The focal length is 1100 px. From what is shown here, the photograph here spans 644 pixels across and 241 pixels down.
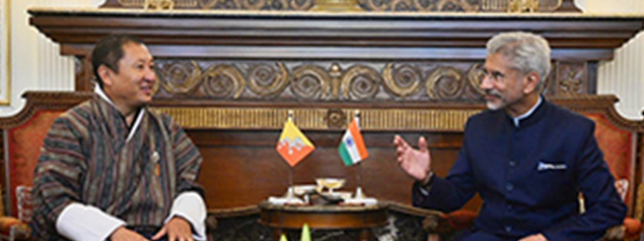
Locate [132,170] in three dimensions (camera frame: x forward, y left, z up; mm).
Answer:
(3490, 602, -160)

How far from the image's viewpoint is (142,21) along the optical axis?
437 centimetres

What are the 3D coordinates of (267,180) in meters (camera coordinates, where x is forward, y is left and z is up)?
(4.54, 0.22, -0.25)

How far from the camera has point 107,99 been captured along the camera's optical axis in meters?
3.53

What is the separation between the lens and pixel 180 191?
3.59 m

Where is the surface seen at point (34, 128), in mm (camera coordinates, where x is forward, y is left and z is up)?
(3748, 981, -27)

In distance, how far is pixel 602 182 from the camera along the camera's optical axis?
3.39 m

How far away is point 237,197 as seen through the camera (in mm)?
4538

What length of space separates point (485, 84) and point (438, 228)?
1.65 ft

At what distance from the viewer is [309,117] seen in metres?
4.47

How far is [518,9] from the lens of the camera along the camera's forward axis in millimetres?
4533

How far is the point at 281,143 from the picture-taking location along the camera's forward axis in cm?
397

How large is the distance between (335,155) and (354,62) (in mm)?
393

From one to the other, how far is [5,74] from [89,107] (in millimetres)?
1455

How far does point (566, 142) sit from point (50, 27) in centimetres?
213

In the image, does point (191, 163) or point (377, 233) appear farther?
point (377, 233)

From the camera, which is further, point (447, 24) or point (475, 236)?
point (447, 24)

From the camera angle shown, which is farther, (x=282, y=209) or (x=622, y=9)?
(x=622, y=9)

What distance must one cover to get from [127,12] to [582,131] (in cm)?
187

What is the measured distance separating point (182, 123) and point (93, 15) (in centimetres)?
56

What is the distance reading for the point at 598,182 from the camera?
3.39 meters
